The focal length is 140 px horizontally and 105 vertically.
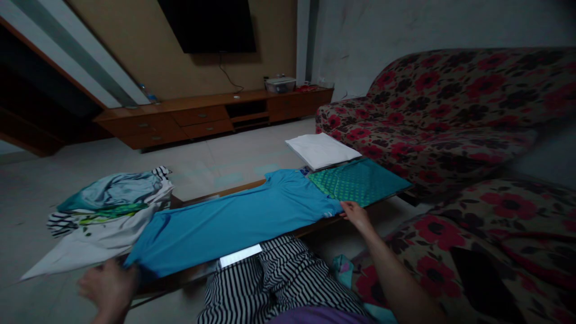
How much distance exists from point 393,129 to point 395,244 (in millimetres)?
953

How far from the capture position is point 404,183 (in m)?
0.585

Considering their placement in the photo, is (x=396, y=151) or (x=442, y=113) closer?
(x=396, y=151)

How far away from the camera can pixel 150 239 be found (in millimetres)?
421

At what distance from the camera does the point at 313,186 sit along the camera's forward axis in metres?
0.562

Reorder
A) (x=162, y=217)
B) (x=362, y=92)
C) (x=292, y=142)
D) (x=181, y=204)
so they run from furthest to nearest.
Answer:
(x=362, y=92)
(x=181, y=204)
(x=292, y=142)
(x=162, y=217)

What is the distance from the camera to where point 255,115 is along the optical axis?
1.898 metres

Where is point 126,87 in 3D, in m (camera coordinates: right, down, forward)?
(-1.498, -0.967, 1.278)

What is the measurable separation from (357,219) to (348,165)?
36.3 centimetres

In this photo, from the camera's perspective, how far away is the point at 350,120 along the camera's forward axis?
1125 millimetres

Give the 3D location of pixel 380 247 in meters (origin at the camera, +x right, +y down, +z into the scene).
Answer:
(0.200, 0.237, 0.310)

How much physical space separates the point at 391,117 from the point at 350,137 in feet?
1.900

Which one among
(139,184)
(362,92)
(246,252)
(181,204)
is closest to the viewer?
(246,252)

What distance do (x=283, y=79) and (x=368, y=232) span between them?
2.191 m

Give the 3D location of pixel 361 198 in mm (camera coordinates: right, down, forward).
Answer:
(268, 157, 524)

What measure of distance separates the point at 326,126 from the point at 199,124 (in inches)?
51.67

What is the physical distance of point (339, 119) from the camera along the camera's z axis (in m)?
1.088

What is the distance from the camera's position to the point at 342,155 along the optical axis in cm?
69.7

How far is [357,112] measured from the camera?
3.851ft

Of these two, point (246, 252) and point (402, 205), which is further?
point (402, 205)

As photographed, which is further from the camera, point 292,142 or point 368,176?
point 292,142

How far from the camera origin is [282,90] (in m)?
1.708

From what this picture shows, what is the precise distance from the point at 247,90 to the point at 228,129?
2.423 feet
